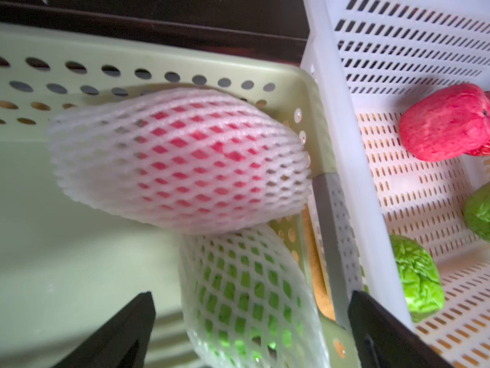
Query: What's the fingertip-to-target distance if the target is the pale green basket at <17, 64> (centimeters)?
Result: About 14.1 centimeters.
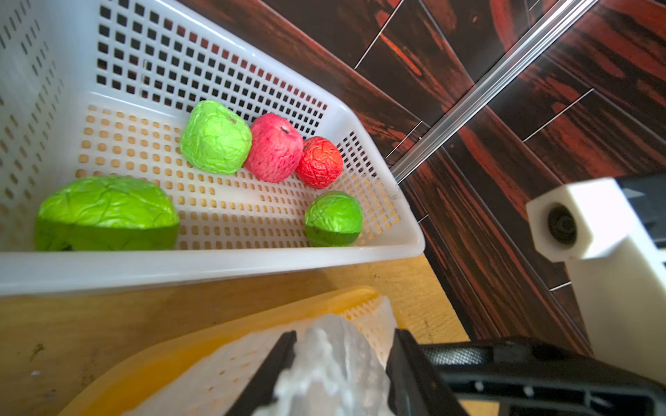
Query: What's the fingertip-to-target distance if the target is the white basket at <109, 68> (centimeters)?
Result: About 30.1 centimeters.
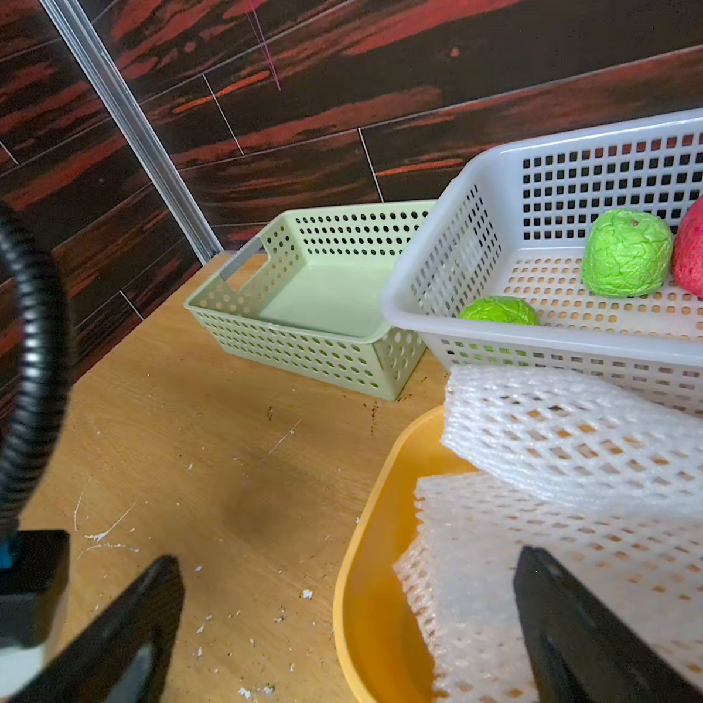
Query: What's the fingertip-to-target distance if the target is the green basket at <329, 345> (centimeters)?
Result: About 26.4 centimeters.
